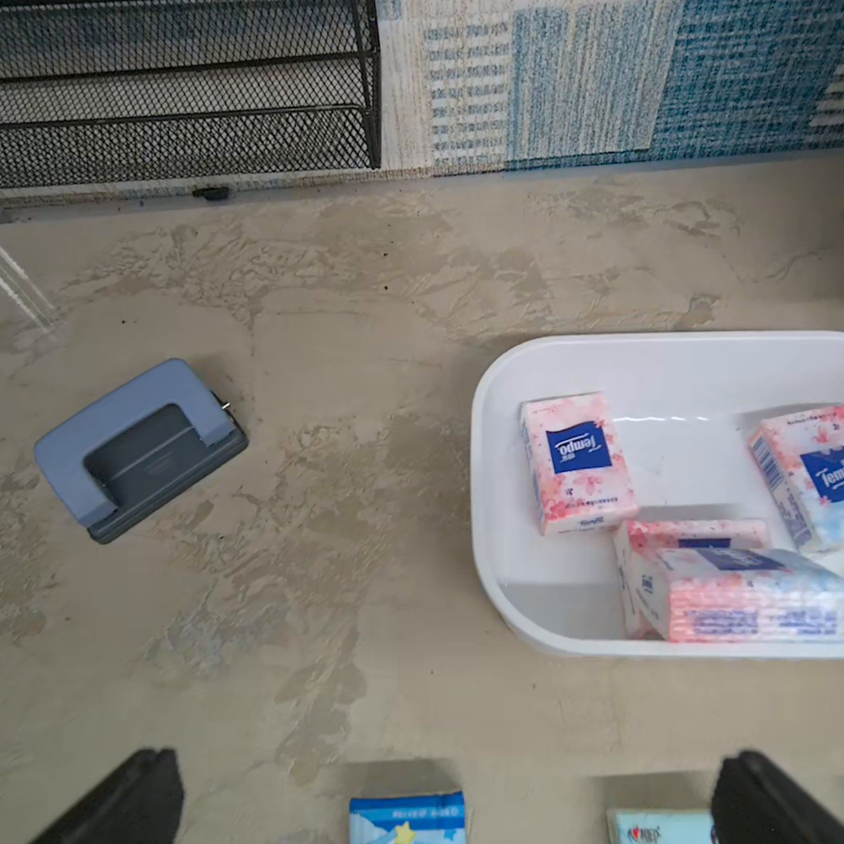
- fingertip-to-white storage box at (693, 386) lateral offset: 5.6 inches to the right
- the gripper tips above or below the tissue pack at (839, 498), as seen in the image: below
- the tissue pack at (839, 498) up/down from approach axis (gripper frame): 2.6 inches down
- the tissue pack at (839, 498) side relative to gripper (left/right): right
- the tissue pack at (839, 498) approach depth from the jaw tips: 7.7 inches
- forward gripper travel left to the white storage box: 10.0 inches
